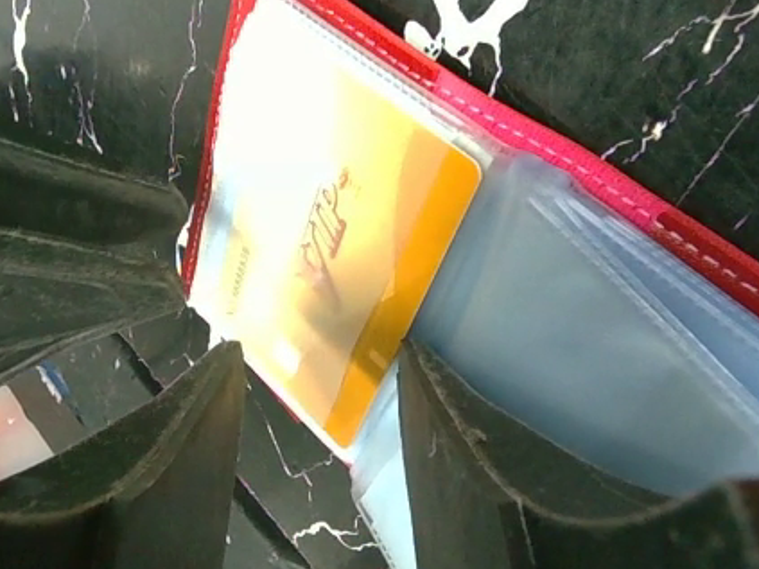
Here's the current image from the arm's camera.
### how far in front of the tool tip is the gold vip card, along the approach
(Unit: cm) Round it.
2

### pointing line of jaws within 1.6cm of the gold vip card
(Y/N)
N

